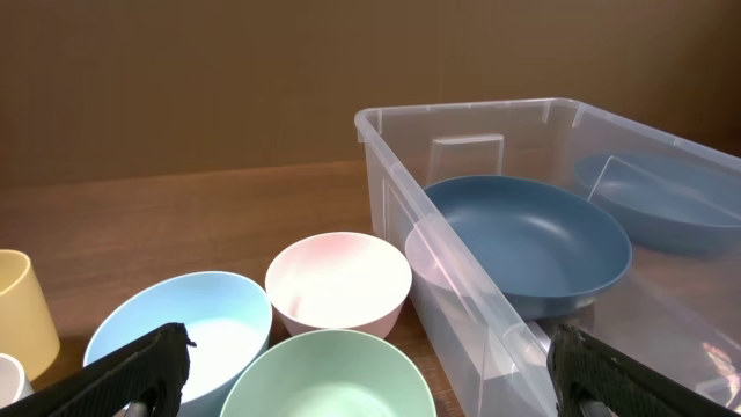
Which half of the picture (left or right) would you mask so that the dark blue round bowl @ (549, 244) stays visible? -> left
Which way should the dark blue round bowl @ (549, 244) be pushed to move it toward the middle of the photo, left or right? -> left
